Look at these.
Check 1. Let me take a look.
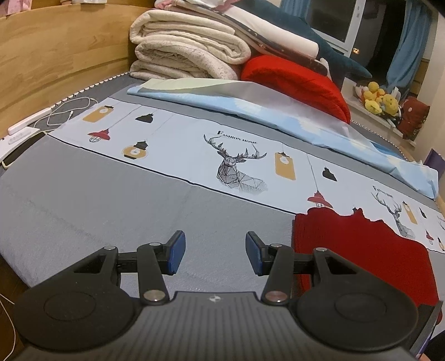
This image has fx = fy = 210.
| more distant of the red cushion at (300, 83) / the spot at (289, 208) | The red cushion at (300, 83). |
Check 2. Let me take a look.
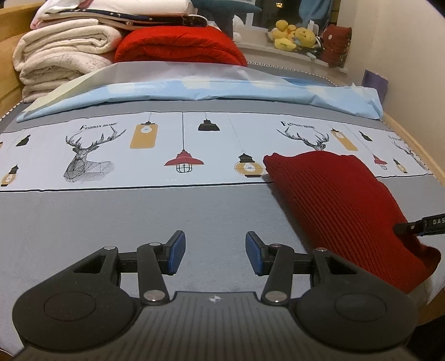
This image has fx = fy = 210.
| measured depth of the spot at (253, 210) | 355 mm. |
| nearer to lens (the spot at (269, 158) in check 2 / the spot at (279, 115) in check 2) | The spot at (269, 158) in check 2. |
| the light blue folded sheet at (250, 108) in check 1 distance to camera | 792 mm. |
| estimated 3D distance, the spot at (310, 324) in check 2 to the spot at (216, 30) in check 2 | 1045 mm. |
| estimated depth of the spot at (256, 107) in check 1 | 810 mm. |
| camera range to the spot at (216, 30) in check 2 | 763 mm. |
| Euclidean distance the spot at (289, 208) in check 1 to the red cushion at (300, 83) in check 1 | 627 mm. |
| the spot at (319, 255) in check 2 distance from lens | 87 mm. |
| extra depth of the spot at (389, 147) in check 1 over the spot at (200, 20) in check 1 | 379 mm. |
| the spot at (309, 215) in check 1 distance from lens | 431 mm. |
